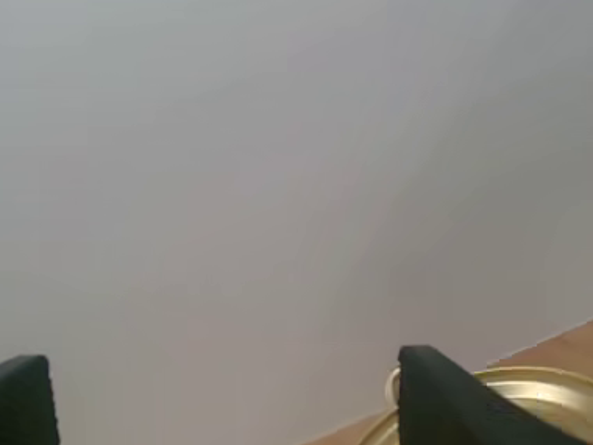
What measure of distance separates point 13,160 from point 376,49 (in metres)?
0.286

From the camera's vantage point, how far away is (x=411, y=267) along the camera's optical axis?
1.657ft

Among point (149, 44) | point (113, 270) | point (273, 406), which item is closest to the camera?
point (149, 44)

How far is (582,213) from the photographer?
1.656 feet

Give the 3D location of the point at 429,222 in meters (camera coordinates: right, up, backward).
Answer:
(0.109, 0.000, -0.497)

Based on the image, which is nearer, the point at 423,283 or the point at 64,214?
the point at 64,214

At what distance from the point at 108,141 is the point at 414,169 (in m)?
0.238

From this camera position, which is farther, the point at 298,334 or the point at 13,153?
the point at 298,334

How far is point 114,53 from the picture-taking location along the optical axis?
1.464 ft

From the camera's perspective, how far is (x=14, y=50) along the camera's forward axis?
440 millimetres

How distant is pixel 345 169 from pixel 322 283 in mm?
96

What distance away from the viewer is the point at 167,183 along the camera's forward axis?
1.551 ft

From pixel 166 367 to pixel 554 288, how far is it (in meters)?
0.339

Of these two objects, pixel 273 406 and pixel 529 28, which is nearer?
pixel 529 28

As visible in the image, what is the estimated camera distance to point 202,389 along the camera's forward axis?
517mm

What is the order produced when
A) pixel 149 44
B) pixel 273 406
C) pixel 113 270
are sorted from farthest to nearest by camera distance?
pixel 273 406 → pixel 113 270 → pixel 149 44

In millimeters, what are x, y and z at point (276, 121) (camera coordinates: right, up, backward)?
(-15, 77, -468)

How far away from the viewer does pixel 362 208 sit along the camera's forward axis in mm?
490

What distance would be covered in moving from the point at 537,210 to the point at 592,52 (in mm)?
129

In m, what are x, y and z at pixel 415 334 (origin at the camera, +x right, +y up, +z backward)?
(0.103, -0.097, -0.519)

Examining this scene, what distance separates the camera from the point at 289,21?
1.483ft

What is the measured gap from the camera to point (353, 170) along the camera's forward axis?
0.482 meters

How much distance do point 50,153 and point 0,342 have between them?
165mm
